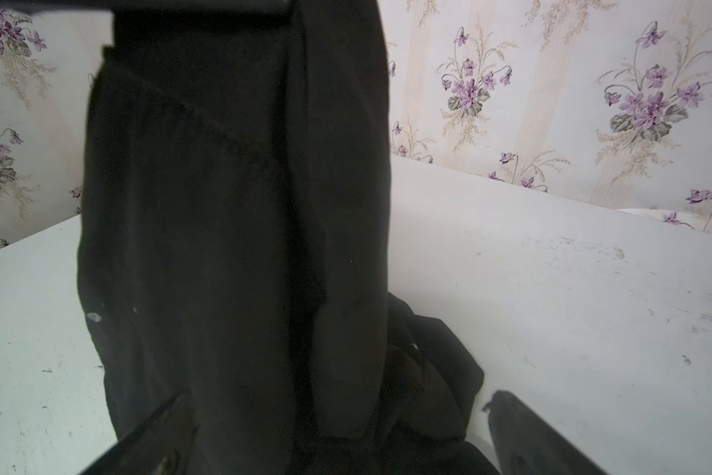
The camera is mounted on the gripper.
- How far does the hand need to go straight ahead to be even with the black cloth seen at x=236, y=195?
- 2.1 cm.
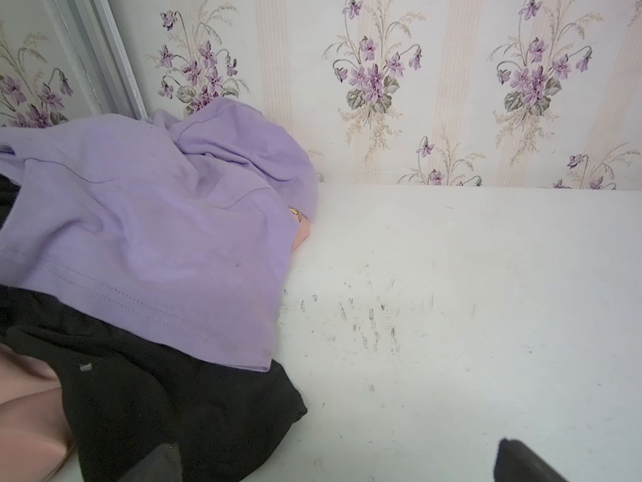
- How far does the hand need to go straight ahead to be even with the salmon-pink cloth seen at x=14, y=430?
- 5.5 cm.
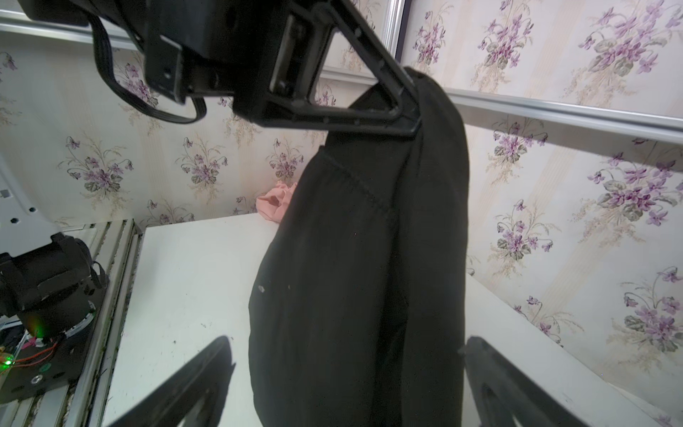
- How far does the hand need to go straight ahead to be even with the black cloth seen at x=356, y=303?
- 3.2 cm.
